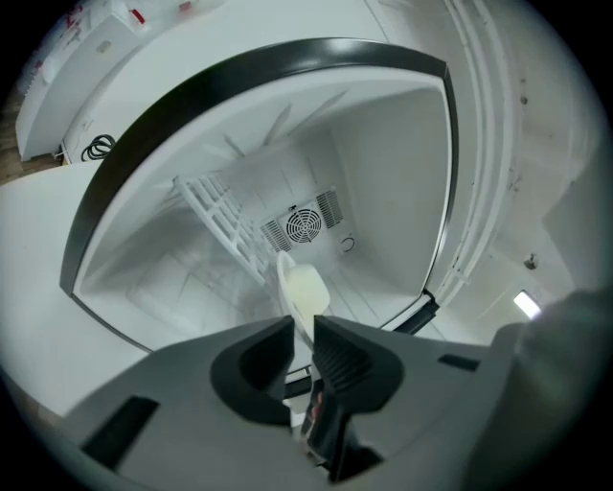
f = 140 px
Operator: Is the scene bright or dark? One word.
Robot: Bright
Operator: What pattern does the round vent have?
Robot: It has concentric rings of dark slots.
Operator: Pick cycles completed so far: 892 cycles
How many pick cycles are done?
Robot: 892 cycles
Operator: Could you estimate how far the round fan vent @ <304, 226> is from the camera? Round it. Write numbers in words.
Robot: Thirty-one centimetres.
Operator: How far does the spot at pixel <434, 264> lie from the point of view of this shot? Round it. Write numbers in words.
Robot: Twenty centimetres.
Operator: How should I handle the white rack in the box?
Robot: Grip it gently by a bar and lift slowly so it doesn't catch on the walls.
